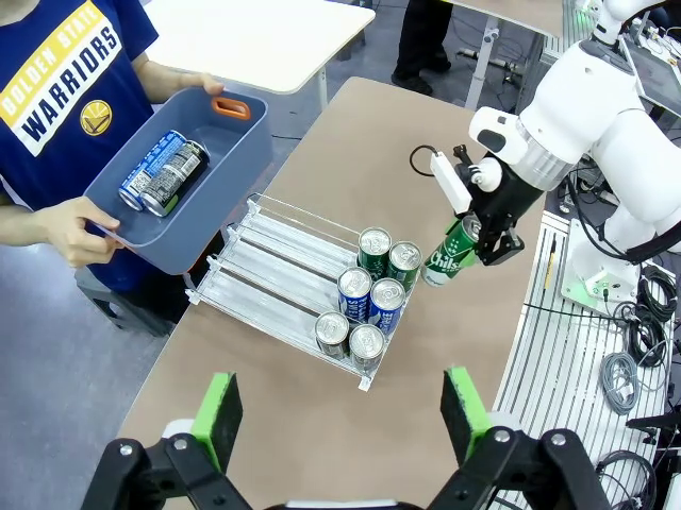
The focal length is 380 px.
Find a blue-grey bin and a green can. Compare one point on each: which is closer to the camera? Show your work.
Blue-grey bin: pixel (228, 124), depth ~ 61.7 cm
Green can: pixel (454, 254), depth ~ 54.1 cm
Depths: 54.1 < 61.7
Answer: green can
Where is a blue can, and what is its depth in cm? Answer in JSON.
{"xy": [147, 169], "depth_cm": 51.9}
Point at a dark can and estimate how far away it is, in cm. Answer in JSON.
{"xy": [185, 167], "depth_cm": 53.7}
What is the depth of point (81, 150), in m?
0.509
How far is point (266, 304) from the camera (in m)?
0.702
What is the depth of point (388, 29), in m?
2.720
